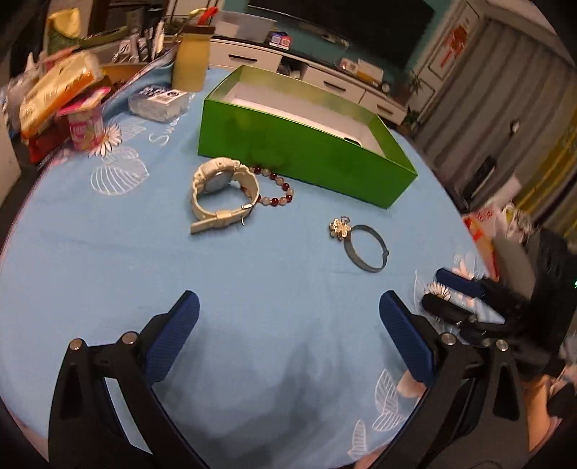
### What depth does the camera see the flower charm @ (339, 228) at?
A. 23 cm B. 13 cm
A

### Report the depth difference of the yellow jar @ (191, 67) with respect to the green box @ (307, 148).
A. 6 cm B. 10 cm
A

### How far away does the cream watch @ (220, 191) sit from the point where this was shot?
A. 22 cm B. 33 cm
A

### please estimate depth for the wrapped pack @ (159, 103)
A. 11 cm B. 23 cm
B

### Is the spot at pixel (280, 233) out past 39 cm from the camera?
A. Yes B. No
B

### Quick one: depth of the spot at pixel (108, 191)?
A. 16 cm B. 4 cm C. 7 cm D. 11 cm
A

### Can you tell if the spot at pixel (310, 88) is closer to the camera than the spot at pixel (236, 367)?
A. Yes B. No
B

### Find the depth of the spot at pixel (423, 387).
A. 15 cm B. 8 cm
A

